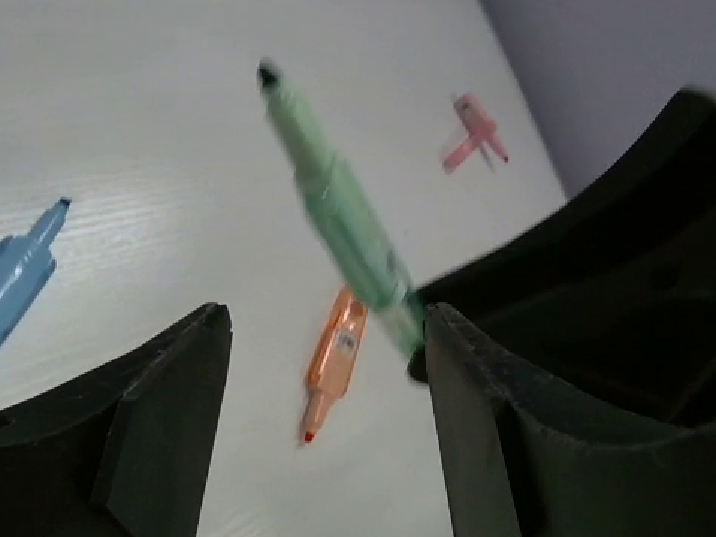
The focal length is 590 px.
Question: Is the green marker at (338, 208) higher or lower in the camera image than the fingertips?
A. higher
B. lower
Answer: A

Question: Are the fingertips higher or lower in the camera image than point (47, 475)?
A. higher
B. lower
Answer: A

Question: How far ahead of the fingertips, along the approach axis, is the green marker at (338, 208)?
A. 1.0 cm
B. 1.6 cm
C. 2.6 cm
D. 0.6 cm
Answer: C

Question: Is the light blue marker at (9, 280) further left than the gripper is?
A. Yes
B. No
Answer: A

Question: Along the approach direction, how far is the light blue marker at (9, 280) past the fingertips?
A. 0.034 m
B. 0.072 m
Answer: B

